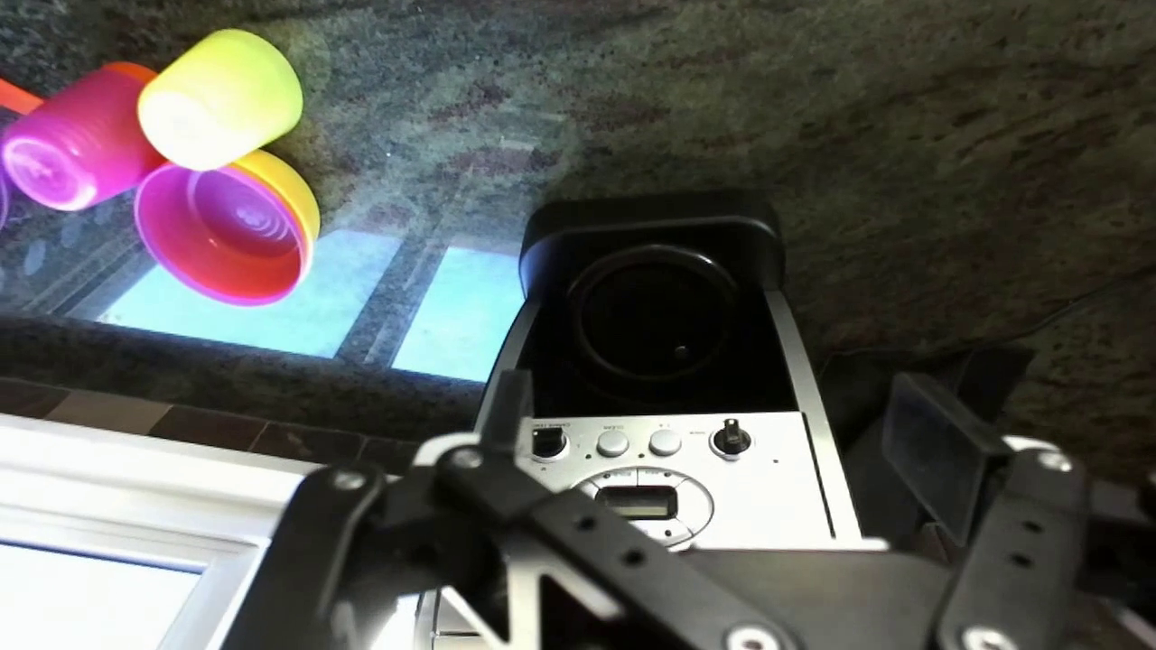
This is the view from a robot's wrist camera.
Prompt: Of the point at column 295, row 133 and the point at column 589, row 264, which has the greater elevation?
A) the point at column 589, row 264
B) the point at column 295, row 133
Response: A

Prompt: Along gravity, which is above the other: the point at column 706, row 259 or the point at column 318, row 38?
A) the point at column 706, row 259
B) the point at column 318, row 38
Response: A

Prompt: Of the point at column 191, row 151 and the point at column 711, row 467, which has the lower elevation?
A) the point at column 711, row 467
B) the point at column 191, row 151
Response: B

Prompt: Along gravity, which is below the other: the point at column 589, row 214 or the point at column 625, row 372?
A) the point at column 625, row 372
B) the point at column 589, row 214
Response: B

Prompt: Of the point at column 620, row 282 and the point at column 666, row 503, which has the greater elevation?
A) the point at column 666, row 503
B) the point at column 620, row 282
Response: A

